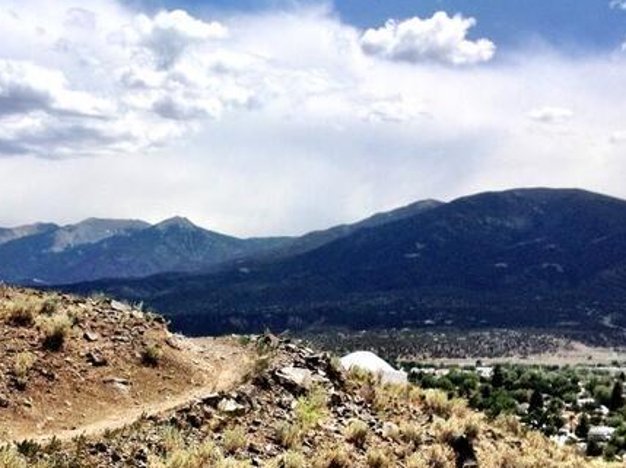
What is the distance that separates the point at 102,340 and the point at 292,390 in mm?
5379

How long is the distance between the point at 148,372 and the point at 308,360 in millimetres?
5729

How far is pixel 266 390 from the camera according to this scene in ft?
61.3

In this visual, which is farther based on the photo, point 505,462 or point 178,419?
point 505,462

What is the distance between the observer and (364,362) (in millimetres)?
39525

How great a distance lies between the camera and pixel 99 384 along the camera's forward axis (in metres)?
17.1

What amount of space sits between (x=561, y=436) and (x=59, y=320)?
213ft

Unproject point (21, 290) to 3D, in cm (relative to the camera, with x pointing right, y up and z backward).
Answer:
(-909, -177, -2193)

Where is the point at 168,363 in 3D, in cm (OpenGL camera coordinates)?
(-403, -363, -1986)

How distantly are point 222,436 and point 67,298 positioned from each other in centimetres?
1001

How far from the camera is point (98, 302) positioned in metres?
23.2

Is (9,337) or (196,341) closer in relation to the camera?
(9,337)

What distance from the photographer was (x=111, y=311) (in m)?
22.3

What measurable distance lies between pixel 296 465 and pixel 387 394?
26.8ft

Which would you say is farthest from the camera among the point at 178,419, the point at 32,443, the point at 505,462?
the point at 505,462

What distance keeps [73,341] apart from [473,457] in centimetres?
1101

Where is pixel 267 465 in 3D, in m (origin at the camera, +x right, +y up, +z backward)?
(-0.90, -4.67, -14.29)

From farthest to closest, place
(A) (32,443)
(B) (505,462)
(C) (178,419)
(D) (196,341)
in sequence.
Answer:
(D) (196,341) > (B) (505,462) > (C) (178,419) > (A) (32,443)

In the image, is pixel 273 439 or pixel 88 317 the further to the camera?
pixel 88 317

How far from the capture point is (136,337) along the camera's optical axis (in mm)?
20609

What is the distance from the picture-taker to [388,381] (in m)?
25.5

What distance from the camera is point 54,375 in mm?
16493

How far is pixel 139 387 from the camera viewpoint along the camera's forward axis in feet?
58.4
